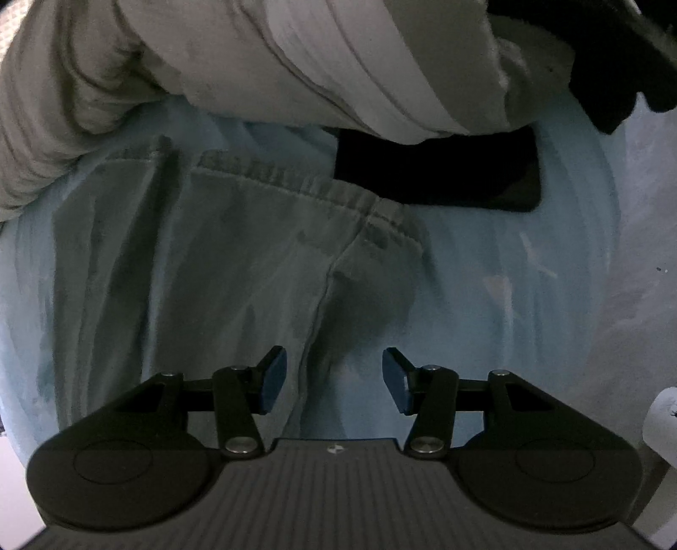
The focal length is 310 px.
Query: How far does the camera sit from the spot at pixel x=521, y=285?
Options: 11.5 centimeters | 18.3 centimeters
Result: 18.3 centimeters
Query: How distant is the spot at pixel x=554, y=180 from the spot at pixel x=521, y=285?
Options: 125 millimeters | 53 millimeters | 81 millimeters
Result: 81 millimeters
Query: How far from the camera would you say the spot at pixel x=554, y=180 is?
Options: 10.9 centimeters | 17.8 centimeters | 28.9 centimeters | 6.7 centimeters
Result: 17.8 centimeters
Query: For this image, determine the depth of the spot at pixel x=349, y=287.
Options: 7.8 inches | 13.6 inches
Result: 7.8 inches
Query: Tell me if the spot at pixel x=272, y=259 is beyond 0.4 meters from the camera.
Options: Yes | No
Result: No
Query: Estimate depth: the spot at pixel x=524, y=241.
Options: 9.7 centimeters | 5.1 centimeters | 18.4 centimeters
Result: 18.4 centimeters
